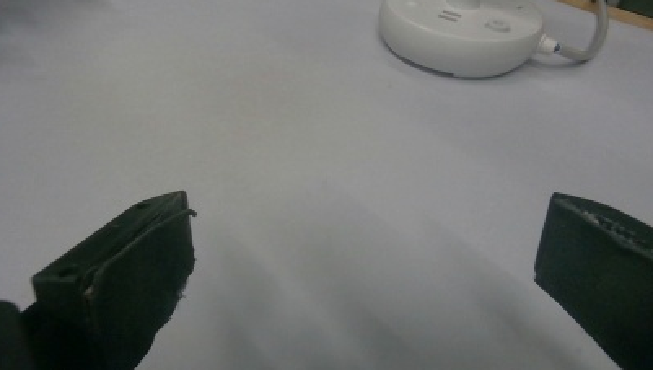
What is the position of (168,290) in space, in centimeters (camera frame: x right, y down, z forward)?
(-3.3, 2.2, 7.5)

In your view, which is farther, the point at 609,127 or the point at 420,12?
the point at 420,12

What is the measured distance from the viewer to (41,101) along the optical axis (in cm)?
21.3

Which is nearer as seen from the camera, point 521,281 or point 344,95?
point 521,281

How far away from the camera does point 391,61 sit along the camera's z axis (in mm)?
261

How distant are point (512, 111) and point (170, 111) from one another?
0.701ft

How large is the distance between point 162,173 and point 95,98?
8.5 centimetres

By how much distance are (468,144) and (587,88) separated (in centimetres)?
11.9

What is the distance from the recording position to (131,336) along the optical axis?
0.063 meters

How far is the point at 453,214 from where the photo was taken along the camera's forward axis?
17.0 cm

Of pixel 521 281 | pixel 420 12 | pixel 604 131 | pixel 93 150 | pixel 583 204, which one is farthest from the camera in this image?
pixel 420 12

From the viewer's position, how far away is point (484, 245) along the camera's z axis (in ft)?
0.523

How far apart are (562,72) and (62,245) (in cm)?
32.7

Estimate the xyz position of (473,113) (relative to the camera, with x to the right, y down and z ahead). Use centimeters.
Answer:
(9.3, -4.5, 22.4)

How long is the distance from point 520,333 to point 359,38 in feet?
0.761

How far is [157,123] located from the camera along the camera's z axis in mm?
205

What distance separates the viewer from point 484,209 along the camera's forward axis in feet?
0.567

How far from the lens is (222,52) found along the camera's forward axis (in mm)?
259

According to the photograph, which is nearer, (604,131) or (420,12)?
(604,131)

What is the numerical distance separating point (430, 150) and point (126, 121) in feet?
0.577

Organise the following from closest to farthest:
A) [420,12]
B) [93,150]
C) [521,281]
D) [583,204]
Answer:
[583,204]
[521,281]
[93,150]
[420,12]

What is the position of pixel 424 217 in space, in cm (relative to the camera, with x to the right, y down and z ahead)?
(4.7, 1.5, 16.8)

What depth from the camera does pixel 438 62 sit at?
23.8 cm
